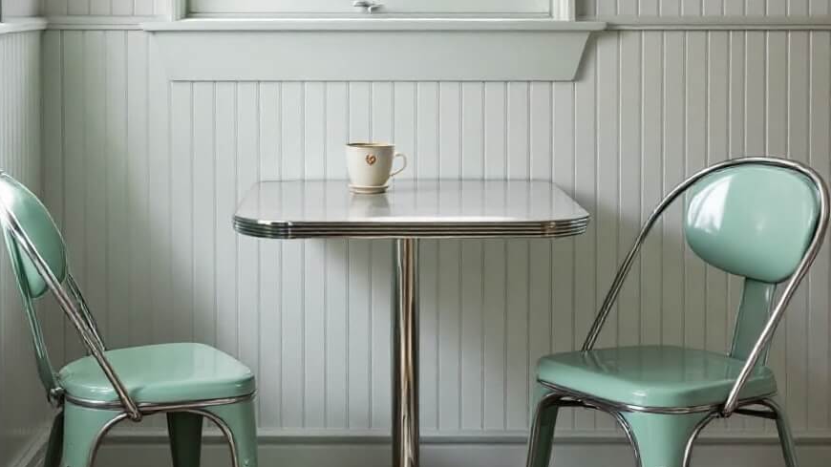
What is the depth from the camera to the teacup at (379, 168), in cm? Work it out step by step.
Edge pixels: (346, 165), (406, 165)
Real size across the view: about 13.1 cm
Size in the image = 406 - 346 = 60 px
Focal length: about 1380 px
Depth = focal length * real size / size in the image = 1380 * 13.1 / 60 = 301.3 cm
